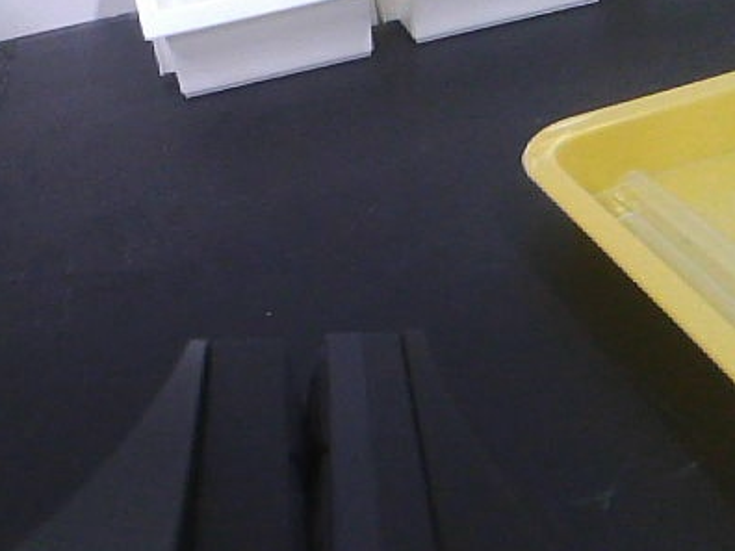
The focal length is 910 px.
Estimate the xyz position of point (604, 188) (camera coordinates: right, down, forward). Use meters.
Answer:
(0.105, -0.039, 0.415)

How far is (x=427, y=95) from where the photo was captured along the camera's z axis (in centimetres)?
53.2

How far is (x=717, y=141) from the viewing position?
0.43 metres

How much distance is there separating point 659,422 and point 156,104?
1.254ft

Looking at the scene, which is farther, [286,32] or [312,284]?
[286,32]

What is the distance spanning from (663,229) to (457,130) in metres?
0.14

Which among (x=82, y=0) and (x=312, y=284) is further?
(x=82, y=0)

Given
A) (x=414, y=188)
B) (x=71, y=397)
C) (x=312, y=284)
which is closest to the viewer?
(x=71, y=397)

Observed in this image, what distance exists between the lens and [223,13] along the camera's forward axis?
52.6 cm

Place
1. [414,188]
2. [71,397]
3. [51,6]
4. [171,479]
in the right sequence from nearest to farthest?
1. [171,479]
2. [71,397]
3. [414,188]
4. [51,6]

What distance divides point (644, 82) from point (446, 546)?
0.47 metres

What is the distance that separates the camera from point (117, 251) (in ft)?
1.47

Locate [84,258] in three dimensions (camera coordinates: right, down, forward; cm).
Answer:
(-14.0, -0.8, 44.6)

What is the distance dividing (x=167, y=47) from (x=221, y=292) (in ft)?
0.83

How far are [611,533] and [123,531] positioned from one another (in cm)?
23.5

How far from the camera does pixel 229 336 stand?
0.38 meters

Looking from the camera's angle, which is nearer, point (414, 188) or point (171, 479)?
point (171, 479)

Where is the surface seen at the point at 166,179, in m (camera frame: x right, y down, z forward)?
(-0.111, -0.053, 0.497)

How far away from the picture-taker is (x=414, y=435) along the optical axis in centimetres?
10.3

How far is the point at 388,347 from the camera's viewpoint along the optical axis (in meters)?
0.11

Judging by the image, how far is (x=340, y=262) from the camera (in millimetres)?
414

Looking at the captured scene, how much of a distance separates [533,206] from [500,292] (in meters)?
0.07

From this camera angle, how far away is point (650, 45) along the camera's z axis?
1.781 feet
